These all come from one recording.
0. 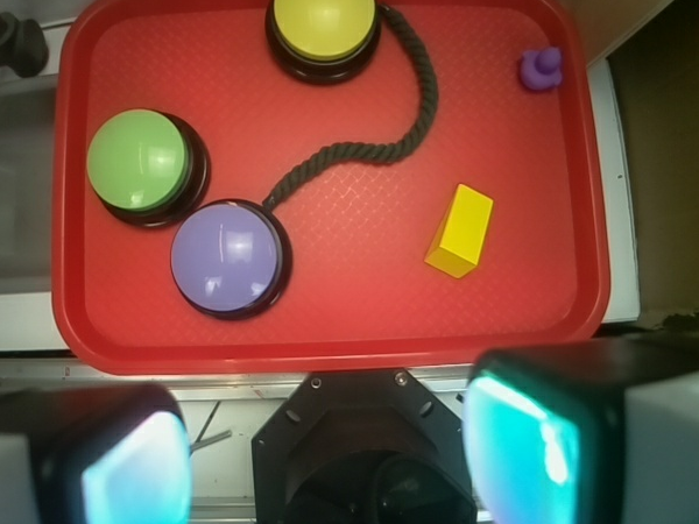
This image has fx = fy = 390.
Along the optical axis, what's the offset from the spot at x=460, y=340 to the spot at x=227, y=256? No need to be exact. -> -4 centimeters
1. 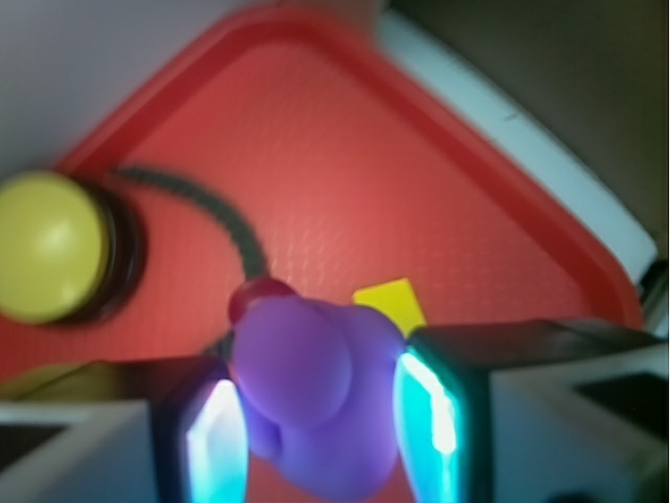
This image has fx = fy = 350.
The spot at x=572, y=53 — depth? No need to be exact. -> 16 centimeters
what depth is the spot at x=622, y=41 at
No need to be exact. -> 13 centimeters
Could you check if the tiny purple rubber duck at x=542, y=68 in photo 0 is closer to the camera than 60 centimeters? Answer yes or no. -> yes
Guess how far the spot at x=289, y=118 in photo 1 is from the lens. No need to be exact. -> 20 centimeters
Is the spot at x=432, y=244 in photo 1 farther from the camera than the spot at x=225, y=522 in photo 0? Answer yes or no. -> no
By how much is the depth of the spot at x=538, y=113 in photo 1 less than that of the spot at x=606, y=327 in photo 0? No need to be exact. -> 11 centimeters
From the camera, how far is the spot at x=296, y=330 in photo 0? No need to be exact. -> 28 centimeters
